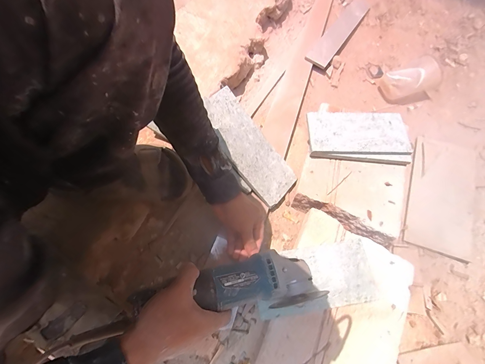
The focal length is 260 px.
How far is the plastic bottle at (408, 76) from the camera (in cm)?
67.4
